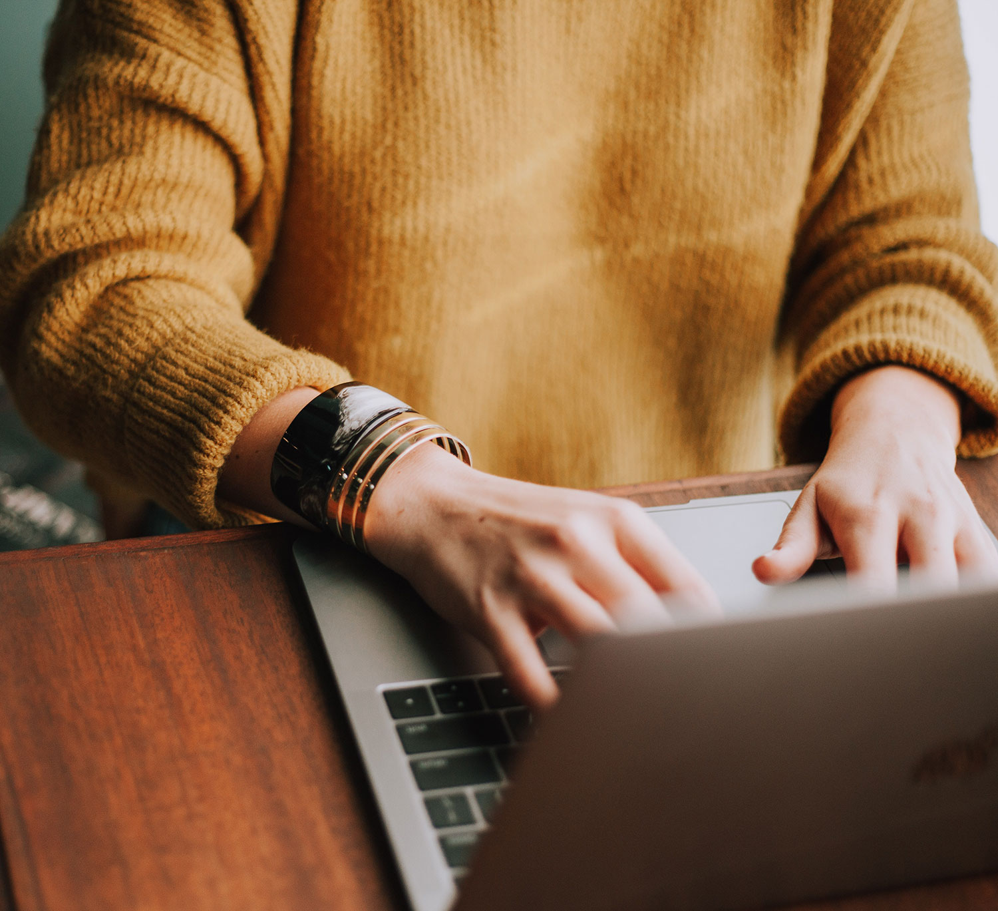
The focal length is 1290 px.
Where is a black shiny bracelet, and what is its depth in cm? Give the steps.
Pixel: (348, 454)
Opposite edges: (281, 500), (416, 412)
Size in pixels = √((416 - 281)² + (500 - 412)²) = 161 px
Actual size ≈ 7.0 cm
Depth = focal length × actual size / size in pixels = 1290 × 7.0 / 161 = 56.1 cm
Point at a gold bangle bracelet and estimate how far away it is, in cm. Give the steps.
Pixel: (375, 467)
Opposite edges: (327, 524), (428, 419)
Size in pixels = √((428 - 327)² + (524 - 419)²) = 146 px
Actual size ≈ 6.3 cm
Depth = focal length × actual size / size in pixels = 1290 × 6.3 / 146 = 55.7 cm
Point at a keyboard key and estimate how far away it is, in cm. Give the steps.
Pixel: (452, 733)
Opposite edges: (398, 736), (505, 729)
Size in pixels = √((505 - 398)² + (736 - 729)²) = 107 px
Actual size ≈ 3.9 cm
Depth = focal length × actual size / size in pixels = 1290 × 3.9 / 107 = 47.0 cm
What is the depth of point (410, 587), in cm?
53.5
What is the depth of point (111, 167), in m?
0.653
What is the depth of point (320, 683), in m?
0.491
